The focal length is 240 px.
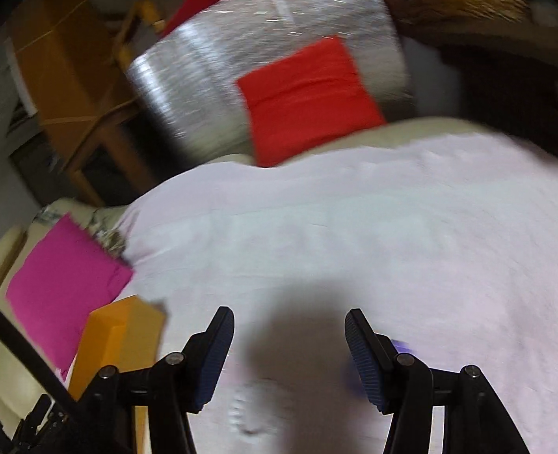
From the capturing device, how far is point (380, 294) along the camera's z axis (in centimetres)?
21.3

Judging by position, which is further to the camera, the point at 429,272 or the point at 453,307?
the point at 429,272

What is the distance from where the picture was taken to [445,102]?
2.299ft

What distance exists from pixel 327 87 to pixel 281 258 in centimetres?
57.9

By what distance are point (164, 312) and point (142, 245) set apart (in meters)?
0.330

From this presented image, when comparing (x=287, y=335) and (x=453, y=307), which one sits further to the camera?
(x=287, y=335)

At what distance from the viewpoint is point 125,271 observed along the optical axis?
1.776ft

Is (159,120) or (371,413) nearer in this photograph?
(371,413)

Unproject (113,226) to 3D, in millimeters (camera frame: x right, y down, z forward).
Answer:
(-583, -16, 714)

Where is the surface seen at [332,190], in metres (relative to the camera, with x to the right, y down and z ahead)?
(0.085, -0.059, 0.383)

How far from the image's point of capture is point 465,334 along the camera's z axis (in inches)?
5.70

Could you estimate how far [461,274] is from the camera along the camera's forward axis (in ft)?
0.607

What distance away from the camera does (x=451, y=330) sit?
0.154 meters

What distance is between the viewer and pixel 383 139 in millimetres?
502

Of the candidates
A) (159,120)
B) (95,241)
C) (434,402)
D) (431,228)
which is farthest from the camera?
(159,120)

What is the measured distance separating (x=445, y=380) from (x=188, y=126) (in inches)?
42.75

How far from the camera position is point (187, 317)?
317 mm

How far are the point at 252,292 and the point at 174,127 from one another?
0.917 m

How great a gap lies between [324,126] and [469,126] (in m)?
0.393

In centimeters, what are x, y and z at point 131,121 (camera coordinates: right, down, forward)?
(-61.7, -45.5, 81.1)

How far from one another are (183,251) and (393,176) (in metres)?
0.427

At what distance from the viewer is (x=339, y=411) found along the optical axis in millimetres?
148

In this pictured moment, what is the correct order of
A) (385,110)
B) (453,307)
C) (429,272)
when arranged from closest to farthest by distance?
(453,307) → (429,272) → (385,110)
